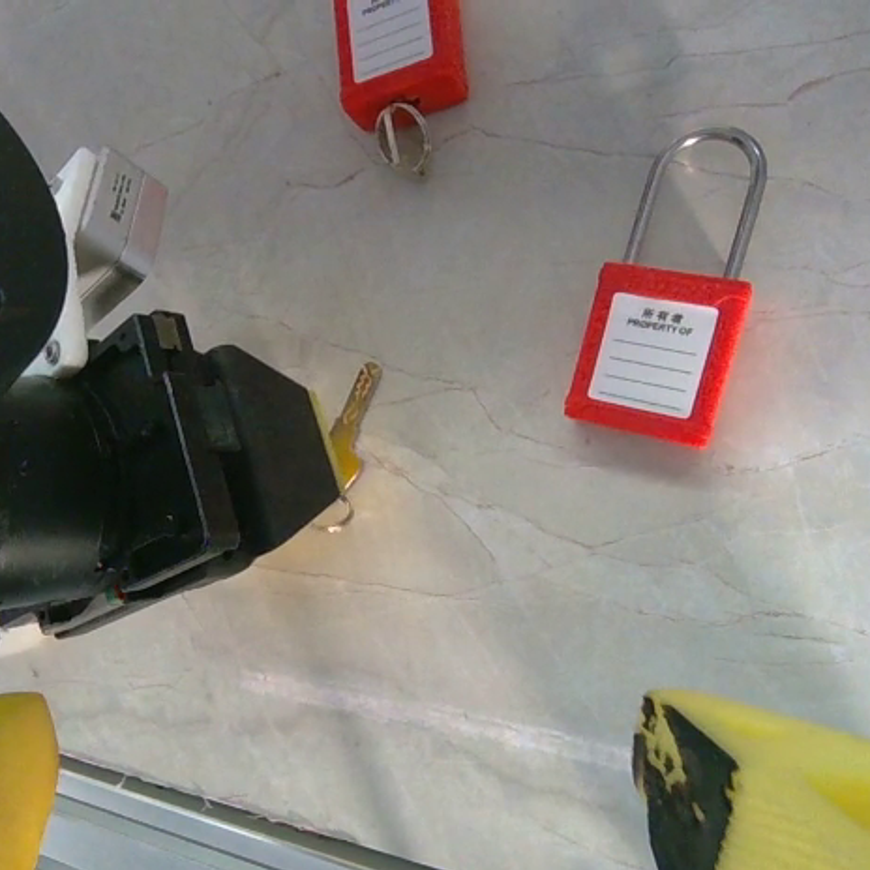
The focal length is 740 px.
[request] Suppose a toss meant for the red key tag at pixel <396, 53> hit the red padlock at pixel <660, 355> instead. Did it go wide to the left or right of the target, as seen by the camera?
[reply] right
[request] Turned a quarter turn clockwise, would the red key tag at pixel <396, 53> sit above the red padlock at pixel <660, 355> in the picture?
[reply] yes
